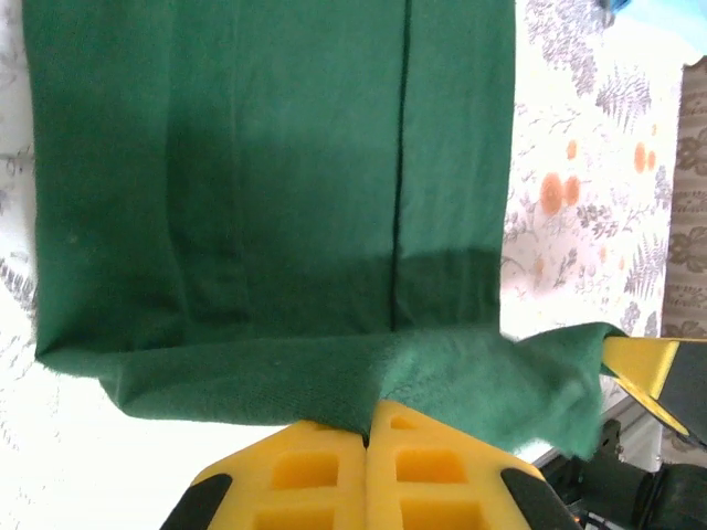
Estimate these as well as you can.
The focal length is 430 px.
Can you estimate how far the surface at 325,432 is from the surface at 458,109, in mm? Leave out the unit.
=> 262
What's the distance to the surface at 70,118 from the camera position, in mm? Leave out the unit.
=> 154
Which one is less deep in the scene, the surface at 458,109 or the surface at 33,394?
=> surface at 33,394
